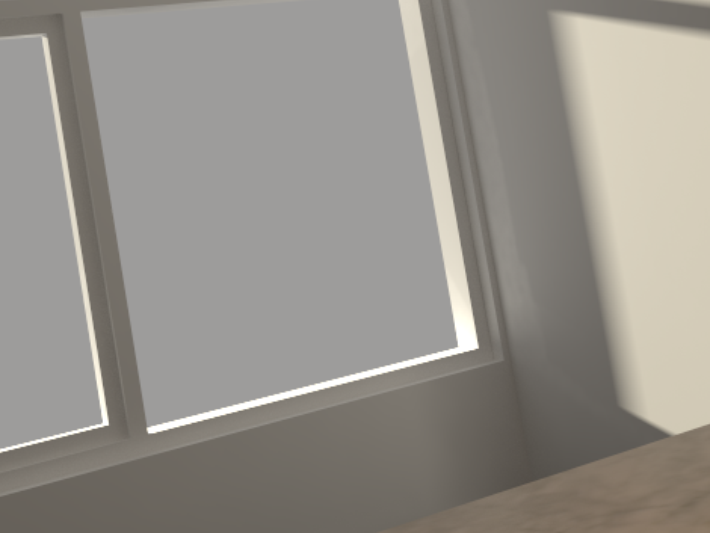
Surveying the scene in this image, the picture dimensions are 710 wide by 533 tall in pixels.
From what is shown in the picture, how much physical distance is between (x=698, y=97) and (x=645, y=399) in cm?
117

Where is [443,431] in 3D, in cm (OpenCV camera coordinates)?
(35, 65, 540)

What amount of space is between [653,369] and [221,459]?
1.58 meters

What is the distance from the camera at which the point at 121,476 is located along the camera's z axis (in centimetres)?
478

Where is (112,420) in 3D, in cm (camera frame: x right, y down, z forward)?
(-85, 54, 487)

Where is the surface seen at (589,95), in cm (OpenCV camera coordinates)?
(85, -62, 478)

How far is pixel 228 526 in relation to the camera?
4965 mm

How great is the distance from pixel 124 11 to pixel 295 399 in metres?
1.60

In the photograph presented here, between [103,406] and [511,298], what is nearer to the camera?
[103,406]

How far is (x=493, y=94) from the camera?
17.4 ft

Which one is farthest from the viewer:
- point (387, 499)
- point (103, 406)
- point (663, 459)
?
point (387, 499)

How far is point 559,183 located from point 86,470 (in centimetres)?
199

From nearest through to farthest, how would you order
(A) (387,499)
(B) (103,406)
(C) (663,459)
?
1. (C) (663,459)
2. (B) (103,406)
3. (A) (387,499)

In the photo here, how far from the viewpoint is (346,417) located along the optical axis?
520cm

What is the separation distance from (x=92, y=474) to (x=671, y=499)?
3.86 meters

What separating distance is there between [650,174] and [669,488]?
11.7 feet

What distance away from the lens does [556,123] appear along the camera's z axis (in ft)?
16.3

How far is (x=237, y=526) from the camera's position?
4.98 meters

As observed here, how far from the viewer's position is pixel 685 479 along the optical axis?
1.13 metres

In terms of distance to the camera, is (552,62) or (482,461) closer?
(552,62)

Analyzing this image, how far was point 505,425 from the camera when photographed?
5.54 meters

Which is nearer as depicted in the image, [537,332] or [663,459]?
[663,459]

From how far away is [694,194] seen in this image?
439 centimetres
